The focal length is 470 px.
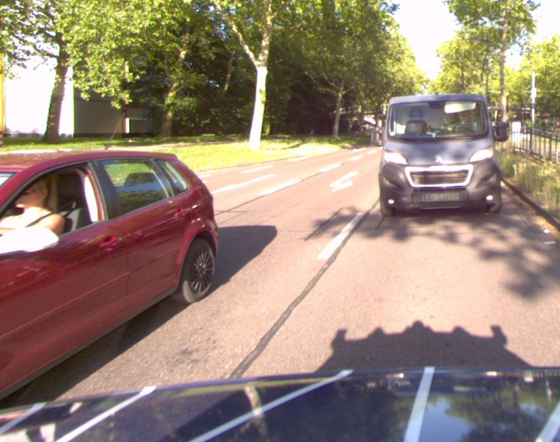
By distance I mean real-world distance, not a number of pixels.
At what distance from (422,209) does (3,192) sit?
16.9 feet

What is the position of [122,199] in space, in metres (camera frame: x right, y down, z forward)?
(-1.18, -0.21, 4.42)

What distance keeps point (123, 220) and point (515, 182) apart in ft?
27.7

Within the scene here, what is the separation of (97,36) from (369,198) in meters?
14.9

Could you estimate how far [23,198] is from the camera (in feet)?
11.4

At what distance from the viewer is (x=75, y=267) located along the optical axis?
3.54 meters

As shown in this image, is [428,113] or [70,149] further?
[70,149]

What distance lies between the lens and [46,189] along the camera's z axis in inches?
144

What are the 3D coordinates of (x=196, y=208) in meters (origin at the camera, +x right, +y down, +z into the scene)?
(-0.71, -0.14, 4.95)

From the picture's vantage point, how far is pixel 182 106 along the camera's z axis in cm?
4028

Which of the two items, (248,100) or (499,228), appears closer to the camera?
(499,228)

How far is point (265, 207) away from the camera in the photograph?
36.8ft

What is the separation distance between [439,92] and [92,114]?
43.4m

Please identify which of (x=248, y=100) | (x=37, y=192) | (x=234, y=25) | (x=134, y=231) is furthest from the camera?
(x=248, y=100)

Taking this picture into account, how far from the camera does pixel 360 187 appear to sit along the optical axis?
13231 mm

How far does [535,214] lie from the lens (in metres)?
7.06

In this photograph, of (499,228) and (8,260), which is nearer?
(8,260)

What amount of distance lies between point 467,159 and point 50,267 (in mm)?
5480

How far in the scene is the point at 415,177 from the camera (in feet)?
22.9

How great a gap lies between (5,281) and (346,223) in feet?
19.8

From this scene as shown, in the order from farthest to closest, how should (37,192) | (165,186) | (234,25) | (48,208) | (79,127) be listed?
(79,127)
(234,25)
(165,186)
(48,208)
(37,192)

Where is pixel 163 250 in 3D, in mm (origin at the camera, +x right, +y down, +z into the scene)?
(-843, 206, 4349)

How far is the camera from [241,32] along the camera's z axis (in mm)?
29939
